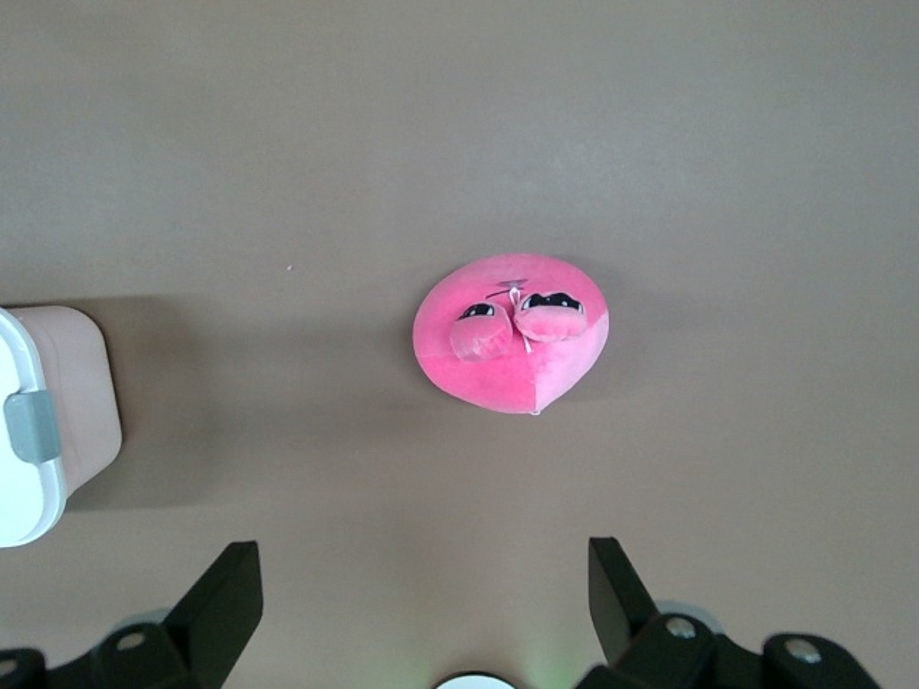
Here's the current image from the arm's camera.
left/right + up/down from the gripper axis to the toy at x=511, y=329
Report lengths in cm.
right 5 centimeters and up 4 centimeters
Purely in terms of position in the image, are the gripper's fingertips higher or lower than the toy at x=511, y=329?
lower
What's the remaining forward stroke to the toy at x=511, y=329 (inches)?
around 11 inches
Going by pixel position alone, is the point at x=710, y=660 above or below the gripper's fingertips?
below
